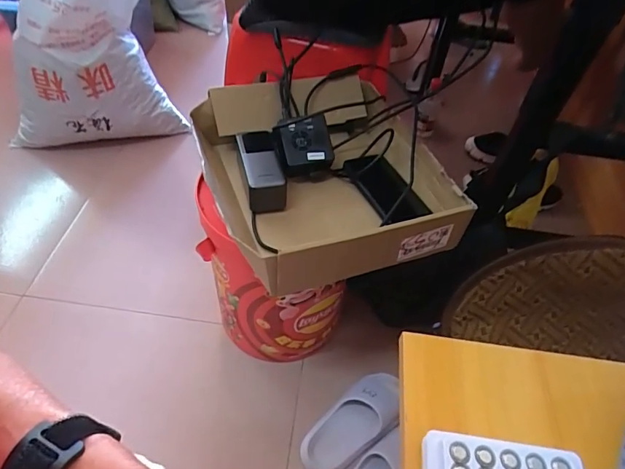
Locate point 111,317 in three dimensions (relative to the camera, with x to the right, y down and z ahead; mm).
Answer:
(-413, 171, 889)

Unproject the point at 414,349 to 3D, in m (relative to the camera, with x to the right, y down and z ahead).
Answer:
(0.078, 0.088, 0.330)

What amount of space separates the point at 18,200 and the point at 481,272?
42.69 inches

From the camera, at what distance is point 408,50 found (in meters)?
1.675

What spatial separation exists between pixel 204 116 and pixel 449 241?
404 millimetres

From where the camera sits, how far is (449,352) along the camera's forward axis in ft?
1.087

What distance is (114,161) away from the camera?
1248 mm

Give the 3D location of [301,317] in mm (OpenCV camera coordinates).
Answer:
(-18, 140, 727)

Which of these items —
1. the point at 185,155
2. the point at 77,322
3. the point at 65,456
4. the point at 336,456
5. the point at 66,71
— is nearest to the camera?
the point at 65,456

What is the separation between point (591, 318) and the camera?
71.5 centimetres

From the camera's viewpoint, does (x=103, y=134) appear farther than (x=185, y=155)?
No

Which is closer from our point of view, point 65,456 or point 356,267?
point 65,456

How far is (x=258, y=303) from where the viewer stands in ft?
2.247

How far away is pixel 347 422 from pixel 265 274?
0.389 meters

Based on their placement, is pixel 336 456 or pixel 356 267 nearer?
pixel 356 267

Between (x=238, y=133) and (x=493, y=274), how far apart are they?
44.9 centimetres

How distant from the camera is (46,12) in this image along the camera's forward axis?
91.7cm

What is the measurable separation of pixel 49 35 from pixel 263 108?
0.571m

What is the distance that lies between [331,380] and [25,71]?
3.133 feet

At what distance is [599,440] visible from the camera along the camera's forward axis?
29.8 centimetres

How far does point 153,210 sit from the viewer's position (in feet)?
4.263

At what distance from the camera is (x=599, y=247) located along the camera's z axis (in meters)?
0.626

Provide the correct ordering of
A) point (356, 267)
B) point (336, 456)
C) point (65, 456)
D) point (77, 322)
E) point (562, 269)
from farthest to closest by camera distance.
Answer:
point (77, 322) > point (336, 456) > point (562, 269) > point (356, 267) > point (65, 456)
